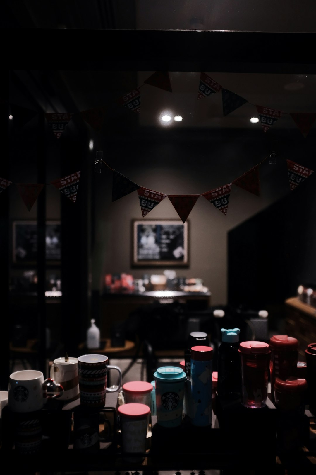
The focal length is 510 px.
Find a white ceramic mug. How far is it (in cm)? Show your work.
Position in the image: (30, 391)
Edges: (7, 395), (61, 385)
Size in the image = √((61 − 7)² + (395 − 385)²) = 55 px
Physical size ≈ 13.2 cm
Distance = focal length × physical size ÷ size in the image = 510 × 13.2 ÷ 55 = 122.4 cm
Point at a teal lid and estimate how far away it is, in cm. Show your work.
Position in the image: (169, 373)
Edges: (153, 373), (186, 374)
Size in the image = √((186 − 153)² + (374 − 373)²) = 33 px
Physical size ≈ 7.9 cm
Distance = focal length × physical size ÷ size in the image = 510 × 7.9 ÷ 33 = 122.1 cm
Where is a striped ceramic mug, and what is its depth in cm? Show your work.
Position in the image: (94, 380)
Edges: (94, 407), (95, 354)
Size in the image = √((95 − 94)² + (407 − 354)²) = 53 px
Physical size ≈ 13.2 cm
Distance = focal length × physical size ÷ size in the image = 510 × 13.2 ÷ 53 = 127.0 cm
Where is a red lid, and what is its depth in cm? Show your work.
Position in the image: (290, 385)
Edges: (274, 385), (306, 385)
Size in the image = 306 − 274 = 32 px
Physical size ≈ 7.8 cm
Distance = focal length × physical size ÷ size in the image = 510 × 7.8 ÷ 32 = 124.3 cm
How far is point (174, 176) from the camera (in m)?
1.528
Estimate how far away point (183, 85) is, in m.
1.534
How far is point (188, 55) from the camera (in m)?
1.405
